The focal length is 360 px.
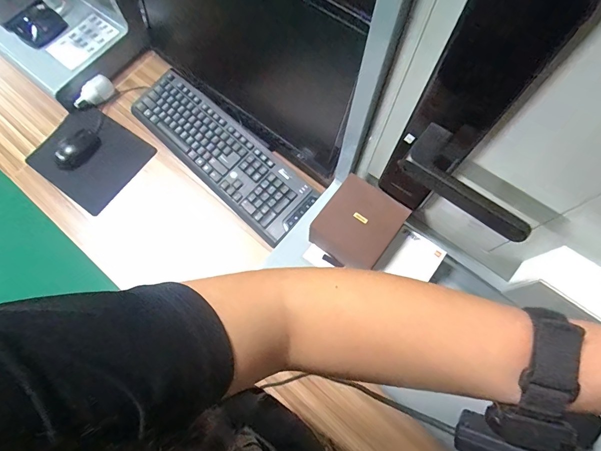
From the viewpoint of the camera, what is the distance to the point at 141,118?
2.646 ft

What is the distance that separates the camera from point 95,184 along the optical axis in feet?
2.821

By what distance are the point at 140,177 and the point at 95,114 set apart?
0.635 feet

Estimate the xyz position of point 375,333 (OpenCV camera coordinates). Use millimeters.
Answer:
(45, 66, 222)

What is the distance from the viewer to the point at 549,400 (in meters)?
0.215

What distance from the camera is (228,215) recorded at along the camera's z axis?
1.005 meters

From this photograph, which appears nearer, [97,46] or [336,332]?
[336,332]

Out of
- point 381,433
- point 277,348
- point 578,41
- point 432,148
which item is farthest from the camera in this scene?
point 381,433

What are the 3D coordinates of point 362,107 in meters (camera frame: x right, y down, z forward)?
(0.079, -0.151, 0.467)

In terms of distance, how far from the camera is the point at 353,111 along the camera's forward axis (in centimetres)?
47.9

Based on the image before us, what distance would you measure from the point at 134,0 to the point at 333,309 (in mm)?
812

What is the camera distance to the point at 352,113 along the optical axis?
48.1cm

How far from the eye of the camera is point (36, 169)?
80.1 centimetres

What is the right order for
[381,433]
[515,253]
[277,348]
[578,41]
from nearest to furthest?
[277,348], [578,41], [515,253], [381,433]

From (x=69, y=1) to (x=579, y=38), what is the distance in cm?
99.8

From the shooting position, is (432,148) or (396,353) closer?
(396,353)

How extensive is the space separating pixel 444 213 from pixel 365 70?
268 mm

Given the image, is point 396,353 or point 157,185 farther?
point 157,185

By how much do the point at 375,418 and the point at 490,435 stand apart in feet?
1.744

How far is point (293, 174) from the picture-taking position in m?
0.728

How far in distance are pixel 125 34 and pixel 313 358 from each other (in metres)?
0.909

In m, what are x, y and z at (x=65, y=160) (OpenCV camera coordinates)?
(-0.548, -0.151, 0.790)

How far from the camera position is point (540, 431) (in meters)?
0.214
